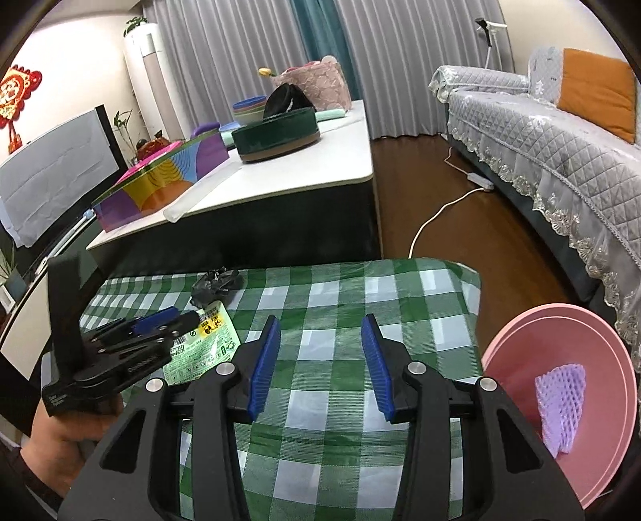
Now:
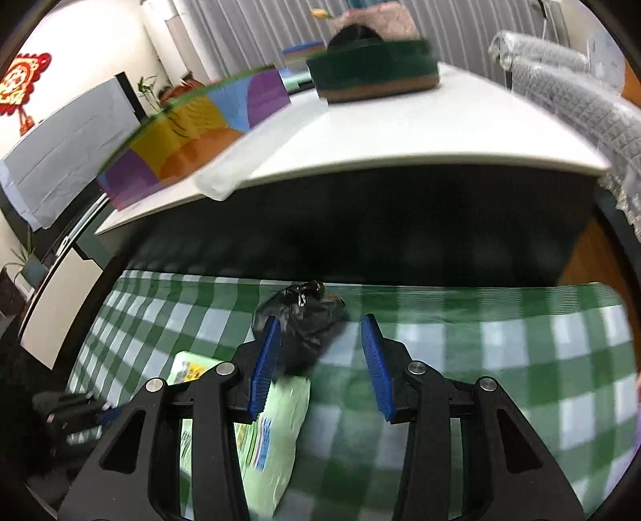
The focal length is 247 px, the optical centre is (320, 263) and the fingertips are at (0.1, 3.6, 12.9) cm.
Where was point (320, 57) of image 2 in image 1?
[239, 131]
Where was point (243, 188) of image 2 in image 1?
[185, 216]
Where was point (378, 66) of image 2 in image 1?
[272, 137]
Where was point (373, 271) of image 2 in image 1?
[266, 261]
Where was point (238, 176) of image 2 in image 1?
[183, 210]
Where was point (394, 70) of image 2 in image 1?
[283, 138]
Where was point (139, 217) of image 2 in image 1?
[124, 235]
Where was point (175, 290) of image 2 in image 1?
[146, 287]
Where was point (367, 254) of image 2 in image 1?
[261, 252]
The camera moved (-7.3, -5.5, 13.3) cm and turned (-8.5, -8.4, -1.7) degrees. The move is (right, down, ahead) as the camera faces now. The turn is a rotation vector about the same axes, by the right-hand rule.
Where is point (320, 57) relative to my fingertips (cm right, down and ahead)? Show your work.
In image 1: (239, 131)
Lens distortion: too large to triangulate
Depth: about 18.1 cm
Right of the camera: about 0.1 cm
Down from the camera: about -20.4 cm
From the fingertips = (right, down, depth) - fingertips = (0.1, -20.4, 18.1) - (0.1, 3.6, 12.9) = (0.0, -24.0, 5.2) cm
Is that point where the fingertips would close? no
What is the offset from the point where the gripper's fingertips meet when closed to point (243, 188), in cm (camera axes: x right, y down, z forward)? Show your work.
In image 1: (185, 216)
Lens distortion: too large to triangulate
Depth: about 13.9 cm
Right of the camera: about -4.6 cm
Down from the camera: about -4.5 cm
From the fingertips = (right, down, depth) - fingertips = (-4.6, -4.5, 13.9) - (0.1, 3.6, 12.9) = (-4.7, -8.1, 1.0) cm
Is that point where the fingertips would close? no
